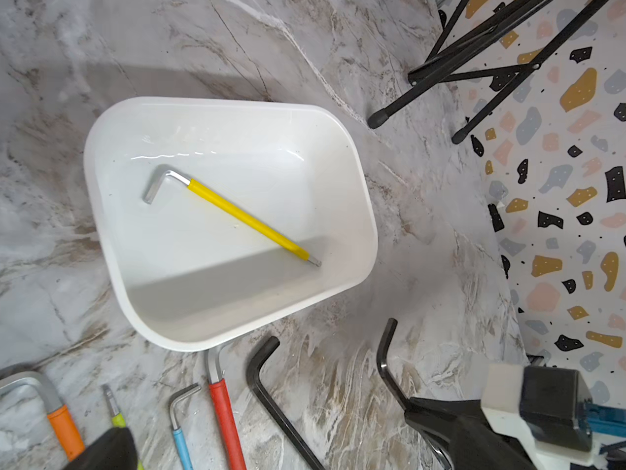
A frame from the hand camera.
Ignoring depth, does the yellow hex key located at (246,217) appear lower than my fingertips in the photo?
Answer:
no
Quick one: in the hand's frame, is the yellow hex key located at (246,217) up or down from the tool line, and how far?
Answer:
down by 25mm
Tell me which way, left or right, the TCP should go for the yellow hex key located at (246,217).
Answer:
left
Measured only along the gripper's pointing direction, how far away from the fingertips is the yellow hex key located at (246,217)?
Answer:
approx. 231mm
